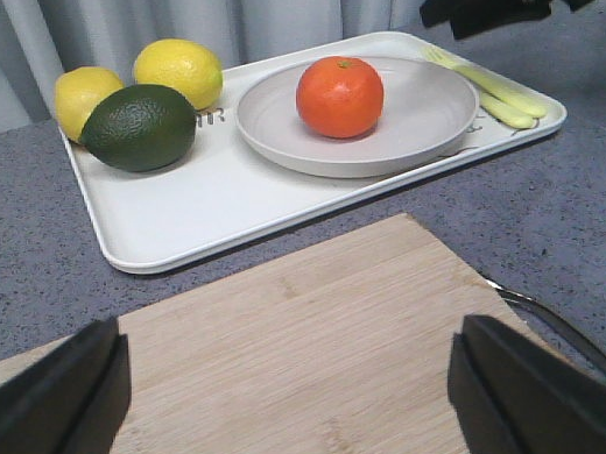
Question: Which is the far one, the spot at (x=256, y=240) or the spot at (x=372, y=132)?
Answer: The spot at (x=372, y=132)

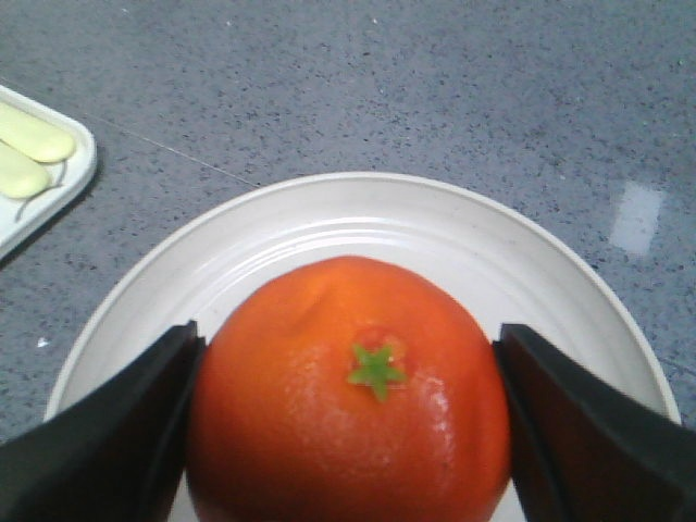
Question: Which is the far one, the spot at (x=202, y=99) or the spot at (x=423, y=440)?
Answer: The spot at (x=202, y=99)

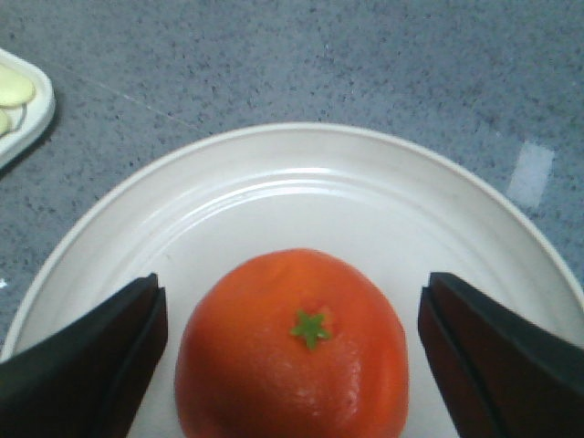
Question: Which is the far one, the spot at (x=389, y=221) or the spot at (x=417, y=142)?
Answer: The spot at (x=417, y=142)

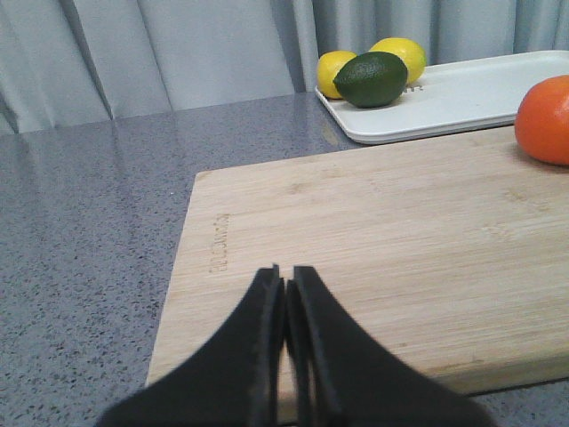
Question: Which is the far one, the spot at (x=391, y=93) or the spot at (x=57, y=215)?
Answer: The spot at (x=391, y=93)

